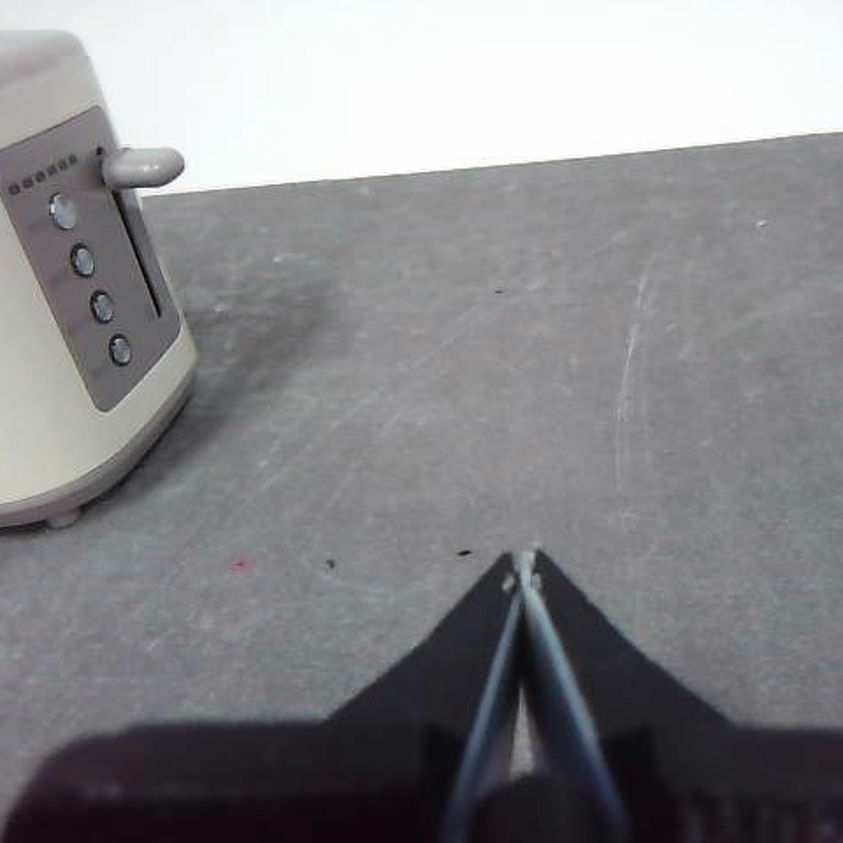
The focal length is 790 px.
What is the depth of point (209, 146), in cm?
73.5
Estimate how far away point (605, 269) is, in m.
0.523
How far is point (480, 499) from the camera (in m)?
0.335
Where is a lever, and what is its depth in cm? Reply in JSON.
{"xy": [129, 167], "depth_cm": 32.9}
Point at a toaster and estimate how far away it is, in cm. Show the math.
Pixel: (74, 359)
Opposite edges: (72, 37), (72, 522)
Span in the image = 522 - 37 = 485 px
Real span ≈ 20.3 cm
Distance = focal length · real span / span in the image = 790 · 20.3 / 485 = 33.1 cm
